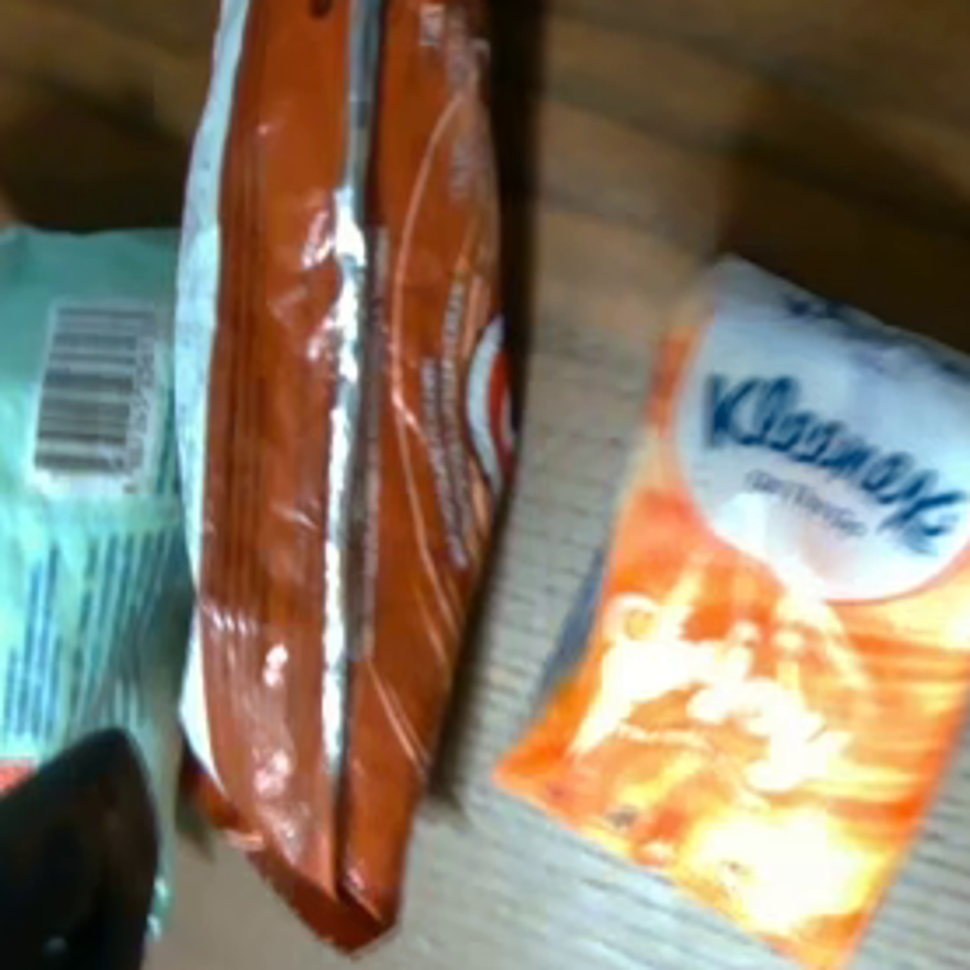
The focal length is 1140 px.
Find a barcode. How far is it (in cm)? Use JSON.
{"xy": [99, 358], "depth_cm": 15.4}
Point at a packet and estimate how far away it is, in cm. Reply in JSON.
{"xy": [863, 488], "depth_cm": 12.2}
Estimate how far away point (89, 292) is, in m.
0.162
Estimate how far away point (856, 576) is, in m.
0.122
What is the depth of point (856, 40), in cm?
14.4
